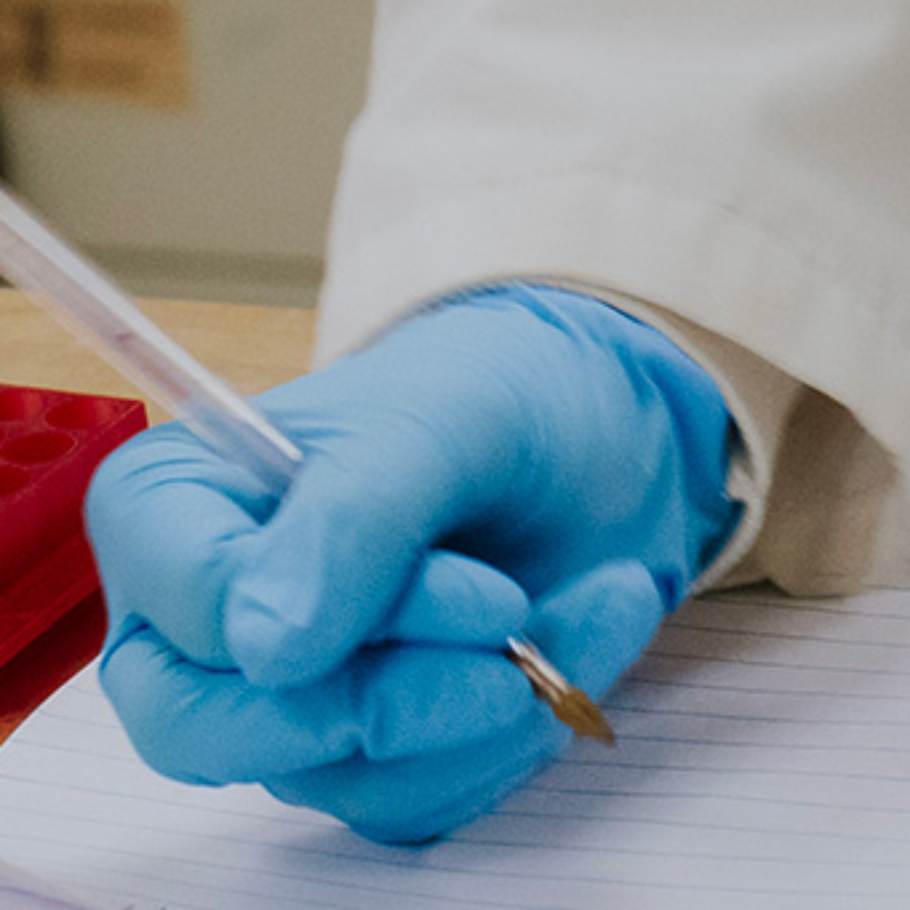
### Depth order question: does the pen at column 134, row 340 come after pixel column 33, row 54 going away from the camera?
No.

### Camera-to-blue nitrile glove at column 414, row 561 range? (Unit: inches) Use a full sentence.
The photo places the blue nitrile glove at column 414, row 561 at a depth of 21.6 inches.

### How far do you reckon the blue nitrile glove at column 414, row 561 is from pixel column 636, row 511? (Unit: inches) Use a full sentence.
The distance of the blue nitrile glove at column 414, row 561 from pixel column 636, row 511 is about 2.2 inches.

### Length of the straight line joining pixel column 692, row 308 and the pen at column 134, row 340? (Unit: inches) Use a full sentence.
Taking depth into account, pixel column 692, row 308 and the pen at column 134, row 340 are 3.6 inches apart.

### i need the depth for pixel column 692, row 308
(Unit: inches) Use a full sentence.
Pixel column 692, row 308 lies at roughly 23.5 inches from the camera.

